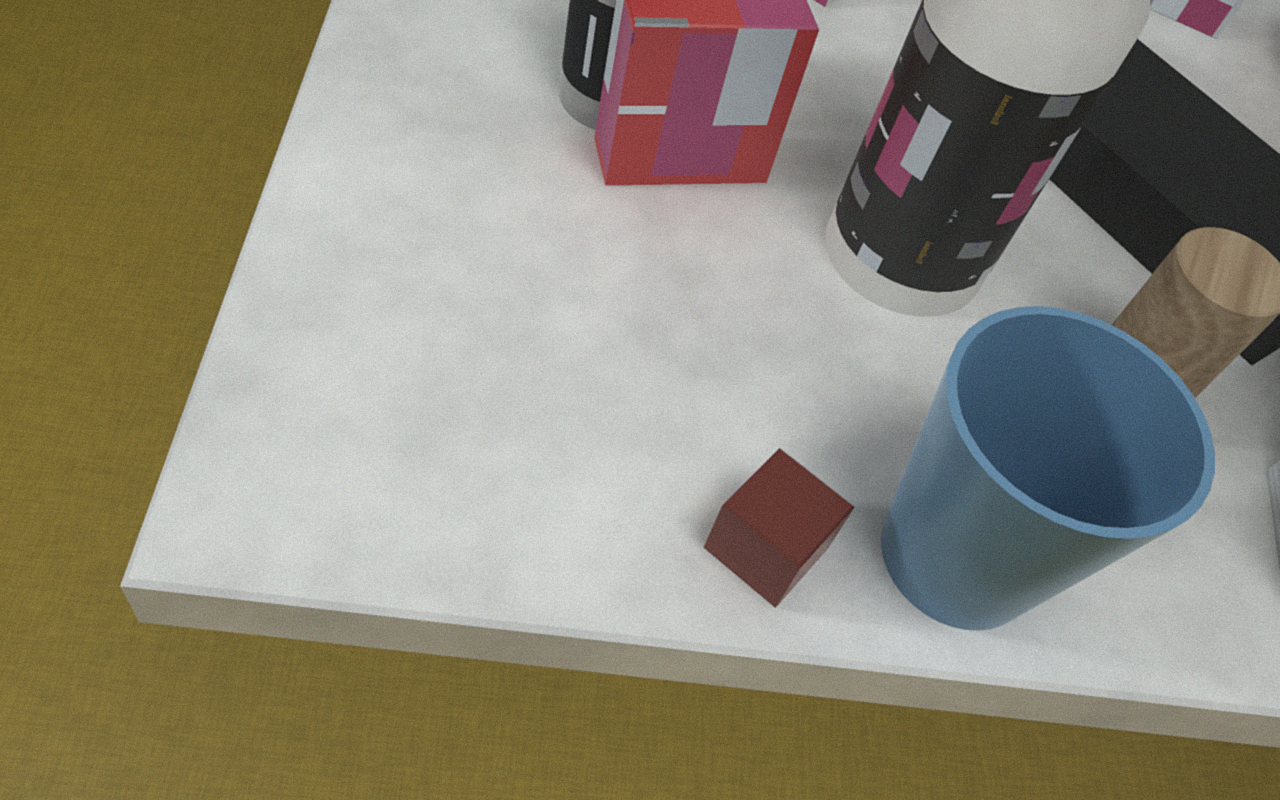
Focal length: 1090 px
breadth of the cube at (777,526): 40 mm
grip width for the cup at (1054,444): 100 mm
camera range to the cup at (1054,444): 351 mm
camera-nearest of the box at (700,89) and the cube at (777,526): the cube
